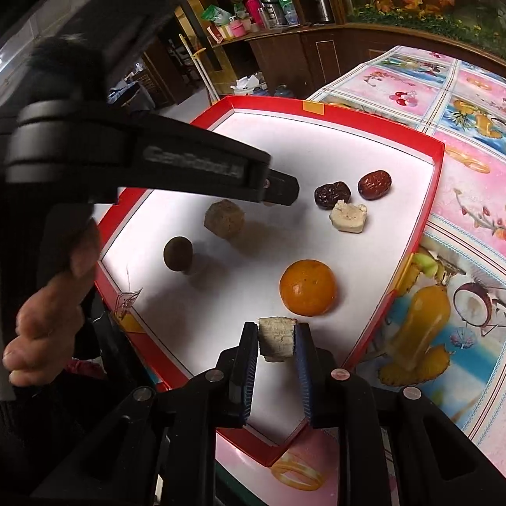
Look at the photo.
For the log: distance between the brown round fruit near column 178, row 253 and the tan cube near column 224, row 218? 4.4cm
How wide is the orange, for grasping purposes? 3.3cm
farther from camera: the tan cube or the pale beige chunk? the tan cube
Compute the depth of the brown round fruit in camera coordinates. 16.5cm
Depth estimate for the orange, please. 12.6cm
